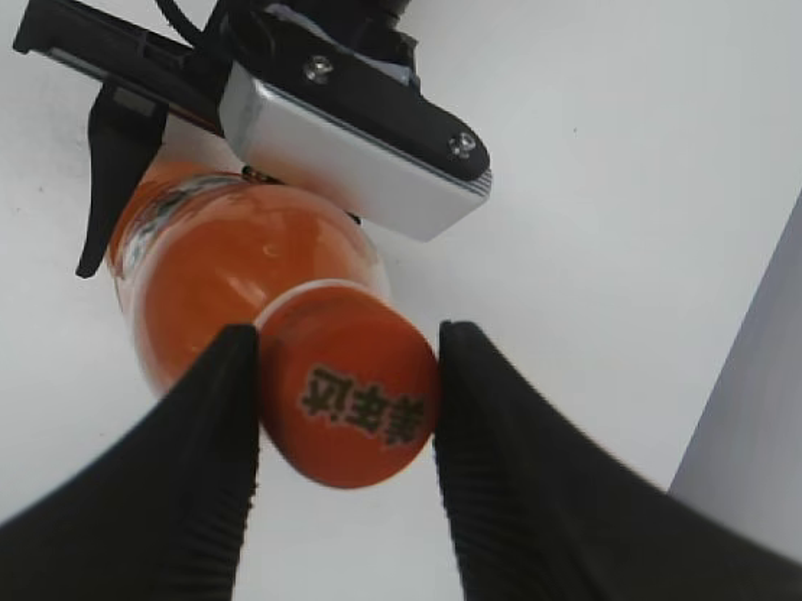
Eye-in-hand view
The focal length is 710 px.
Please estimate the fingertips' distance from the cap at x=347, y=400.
1.5 centimeters.
